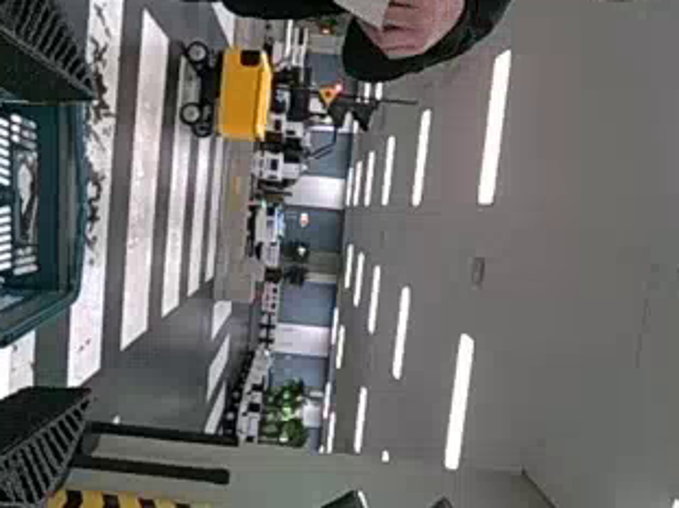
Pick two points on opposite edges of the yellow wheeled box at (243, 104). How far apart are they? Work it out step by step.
Actual span ≈ 73.3 cm
Edges: (241, 138), (248, 51)
Apparent span = √((248 - 241)² + (138 - 51)²) = 87 px
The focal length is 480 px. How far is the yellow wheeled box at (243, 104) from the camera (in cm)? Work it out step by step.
Depth = focal length × actual span / apparent span = 480 × 73.3 / 87 = 404.4 cm
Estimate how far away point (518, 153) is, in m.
3.54
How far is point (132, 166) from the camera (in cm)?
306.5
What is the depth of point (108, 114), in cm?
263.7
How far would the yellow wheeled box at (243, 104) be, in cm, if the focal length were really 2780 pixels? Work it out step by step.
Depth = focal length × actual span / apparent span = 2780 × 73.3 / 87 = 2342.2 cm
